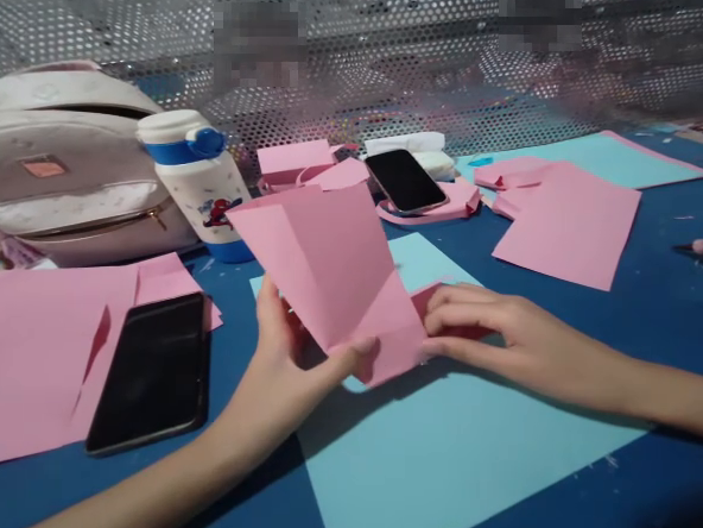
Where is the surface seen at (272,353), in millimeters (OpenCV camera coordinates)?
(-52, 77, 264)

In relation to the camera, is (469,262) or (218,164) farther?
(469,262)

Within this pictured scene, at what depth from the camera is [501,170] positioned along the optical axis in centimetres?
46.7

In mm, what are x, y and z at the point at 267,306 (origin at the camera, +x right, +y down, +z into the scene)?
(-61, 39, 282)

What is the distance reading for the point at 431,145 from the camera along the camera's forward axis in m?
0.53

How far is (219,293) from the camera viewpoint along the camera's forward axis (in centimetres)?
42.8

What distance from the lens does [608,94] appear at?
0.69m

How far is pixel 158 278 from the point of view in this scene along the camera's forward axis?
1.378 ft

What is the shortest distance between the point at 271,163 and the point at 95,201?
226 millimetres

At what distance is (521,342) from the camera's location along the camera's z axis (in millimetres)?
233

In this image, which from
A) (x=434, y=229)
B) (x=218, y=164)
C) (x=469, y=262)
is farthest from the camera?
(x=434, y=229)

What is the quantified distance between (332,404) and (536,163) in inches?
17.48

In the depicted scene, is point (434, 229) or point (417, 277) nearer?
point (417, 277)

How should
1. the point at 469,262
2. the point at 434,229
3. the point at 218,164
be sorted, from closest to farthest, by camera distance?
the point at 218,164
the point at 469,262
the point at 434,229

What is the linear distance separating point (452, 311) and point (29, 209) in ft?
1.39

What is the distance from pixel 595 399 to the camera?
0.727 ft

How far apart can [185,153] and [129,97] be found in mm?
127

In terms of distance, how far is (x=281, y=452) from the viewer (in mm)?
274

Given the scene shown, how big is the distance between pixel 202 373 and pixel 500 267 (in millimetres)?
302

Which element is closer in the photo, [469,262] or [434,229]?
[469,262]

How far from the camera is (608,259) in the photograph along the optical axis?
1.224 feet

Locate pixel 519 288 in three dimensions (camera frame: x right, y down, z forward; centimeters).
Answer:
(15.8, 2.9, 35.3)

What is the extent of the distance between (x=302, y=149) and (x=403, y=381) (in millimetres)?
415
